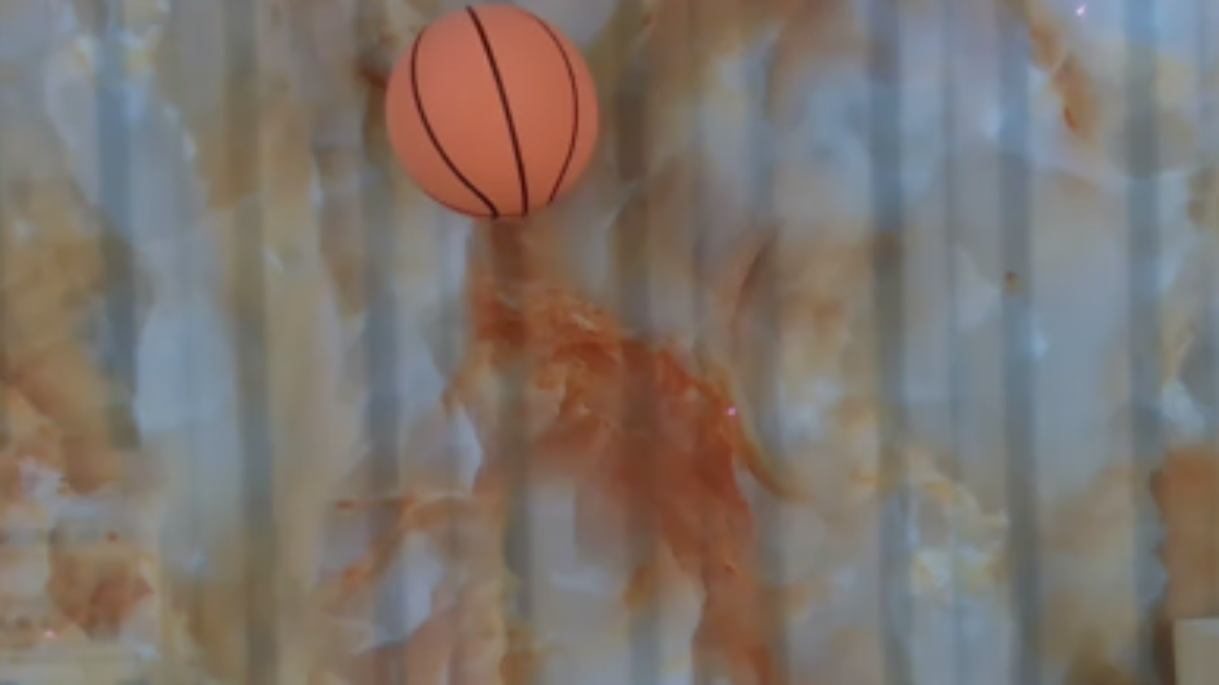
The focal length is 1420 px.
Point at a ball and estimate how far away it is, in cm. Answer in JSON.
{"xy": [491, 102], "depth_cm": 38.8}
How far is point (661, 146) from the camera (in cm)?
44.5
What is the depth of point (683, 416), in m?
0.448
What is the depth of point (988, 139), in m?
0.446
